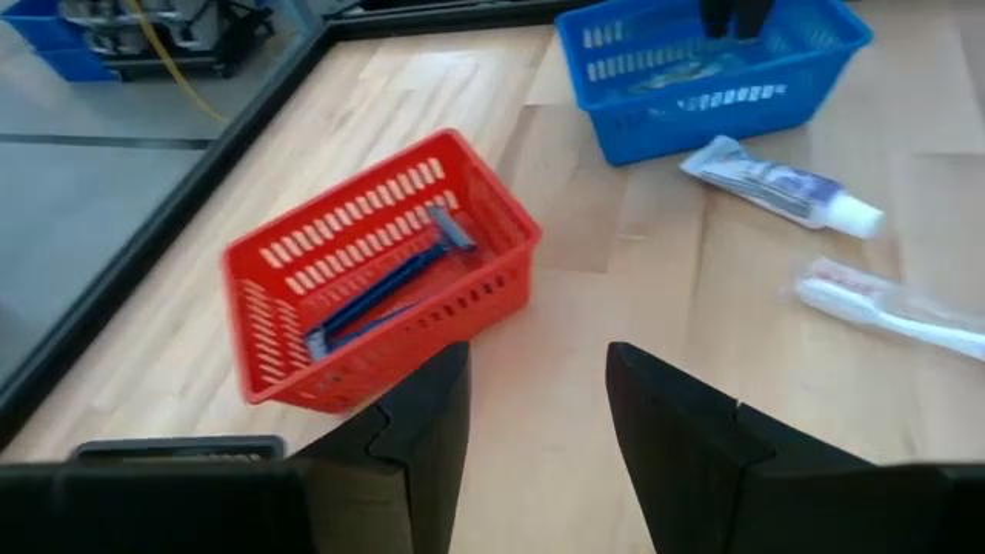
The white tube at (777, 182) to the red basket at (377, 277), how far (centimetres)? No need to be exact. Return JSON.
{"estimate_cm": 23}
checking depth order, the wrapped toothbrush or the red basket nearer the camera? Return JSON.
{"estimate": "wrapped toothbrush"}
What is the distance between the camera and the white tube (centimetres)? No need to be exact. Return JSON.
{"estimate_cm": 26}
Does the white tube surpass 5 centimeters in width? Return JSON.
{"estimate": false}
